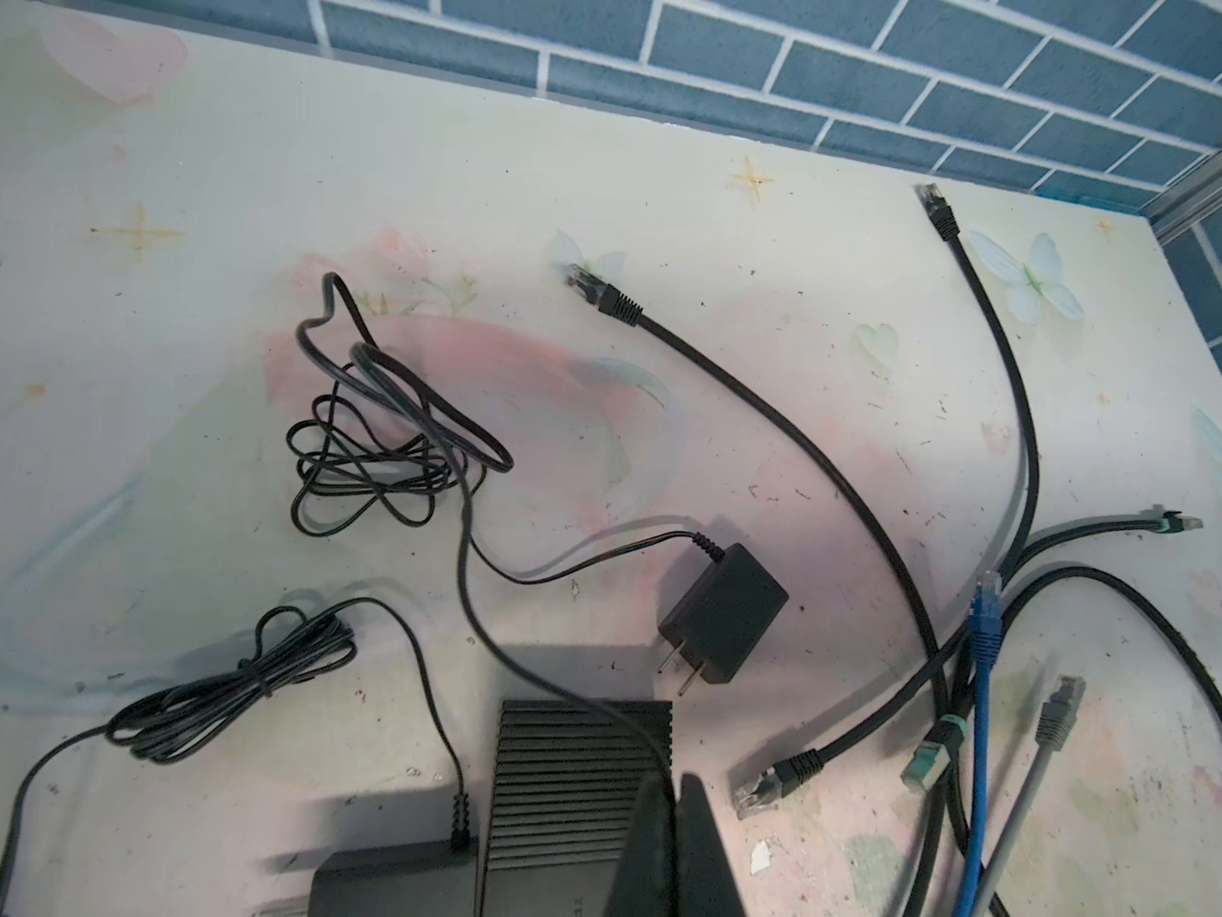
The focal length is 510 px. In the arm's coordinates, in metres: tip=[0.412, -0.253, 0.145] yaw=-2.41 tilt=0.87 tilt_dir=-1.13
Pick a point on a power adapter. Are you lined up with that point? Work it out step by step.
Power adapter: at (720, 619)
Where the gripper would land, going straight down: (565, 754)
Gap right in the picture ≈ 0.064 m
Gap up in the picture ≈ 0.047 m
Picture right, in the arm's axes = (cos(yaw), sin(yaw)) = (cos(-2.41), sin(-2.41)) = (-0.744, -0.668)
Picture up, in the arm's axes = (-sin(yaw), cos(yaw)) = (0.668, -0.744)
Move = gap right * picture right + gap up * picture up = 0.064 * (-0.744, -0.668) + 0.047 * (0.668, -0.744) = (-0.016, -0.078) m
Goal = tip + move = (0.412, -0.253) + (-0.016, -0.078) = (0.396, -0.331) m
Distance to move = sqrt((-0.016)^2 + (-0.078)^2) = 0.080 m
Lined up (within 0.02 m)? 0.080 >= 0.02, so no
